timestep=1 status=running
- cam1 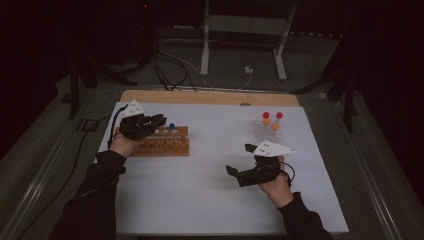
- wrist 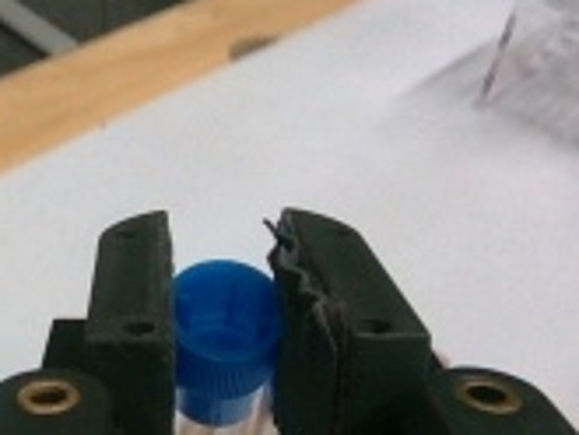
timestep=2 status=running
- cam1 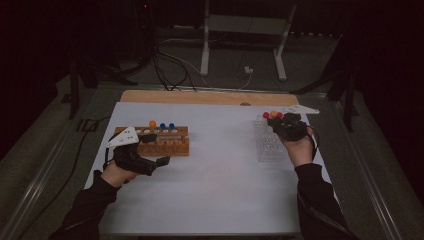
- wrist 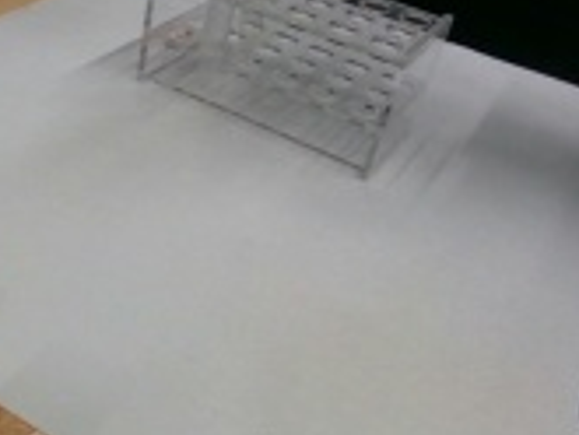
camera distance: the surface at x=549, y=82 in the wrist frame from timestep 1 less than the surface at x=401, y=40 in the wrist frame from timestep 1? Yes.
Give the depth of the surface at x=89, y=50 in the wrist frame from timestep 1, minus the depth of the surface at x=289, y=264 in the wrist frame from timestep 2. 11.6 centimetres.
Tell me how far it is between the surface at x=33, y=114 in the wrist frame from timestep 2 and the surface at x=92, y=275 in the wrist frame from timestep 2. About 13.6 centimetres.
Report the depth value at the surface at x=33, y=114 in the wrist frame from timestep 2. About 41.0 centimetres.
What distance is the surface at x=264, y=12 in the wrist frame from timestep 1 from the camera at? About 54.5 centimetres.
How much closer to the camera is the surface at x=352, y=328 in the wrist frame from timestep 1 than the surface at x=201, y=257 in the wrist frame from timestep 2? 26.9 centimetres.
